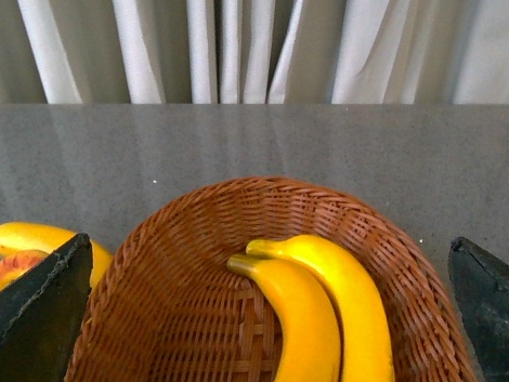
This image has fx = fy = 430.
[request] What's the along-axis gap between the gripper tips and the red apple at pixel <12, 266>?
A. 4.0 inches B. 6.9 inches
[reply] B
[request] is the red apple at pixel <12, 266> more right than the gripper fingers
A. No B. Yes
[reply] A
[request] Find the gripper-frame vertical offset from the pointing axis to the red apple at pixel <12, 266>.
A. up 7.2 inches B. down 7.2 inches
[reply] B
